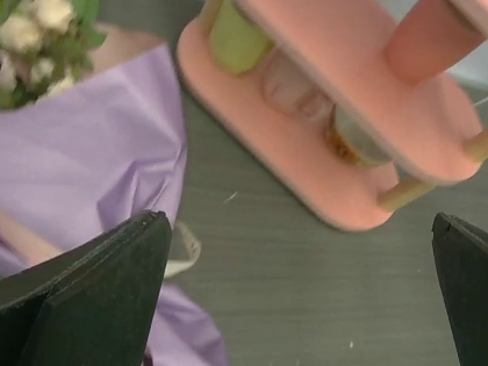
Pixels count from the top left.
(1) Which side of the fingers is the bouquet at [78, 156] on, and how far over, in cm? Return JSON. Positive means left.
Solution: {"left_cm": 20.9}
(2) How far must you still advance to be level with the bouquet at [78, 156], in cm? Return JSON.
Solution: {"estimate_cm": 19.3}
